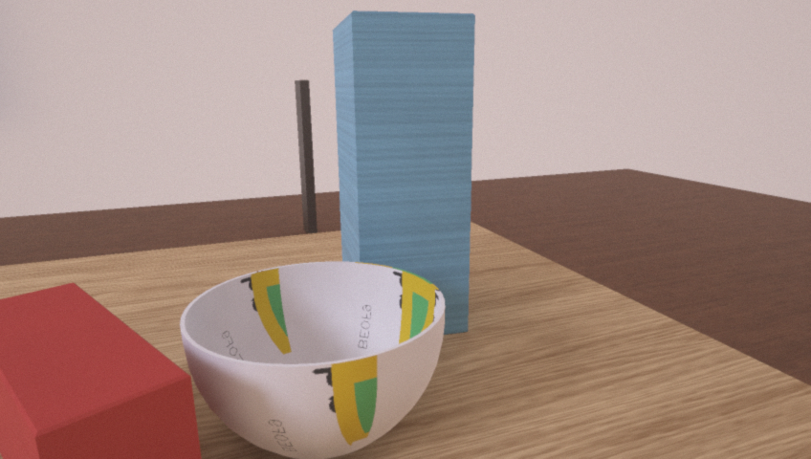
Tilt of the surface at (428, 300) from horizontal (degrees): 87 deg
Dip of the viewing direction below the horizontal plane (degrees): 15 deg
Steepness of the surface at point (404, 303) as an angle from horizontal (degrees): 80 deg
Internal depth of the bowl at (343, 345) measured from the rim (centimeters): 4.3 cm
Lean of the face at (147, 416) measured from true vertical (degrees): 0 deg
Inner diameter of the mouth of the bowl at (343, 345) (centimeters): 9.3 cm
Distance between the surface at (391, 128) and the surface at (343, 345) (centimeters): 10.2 cm
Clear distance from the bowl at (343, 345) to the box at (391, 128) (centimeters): 1.1 cm
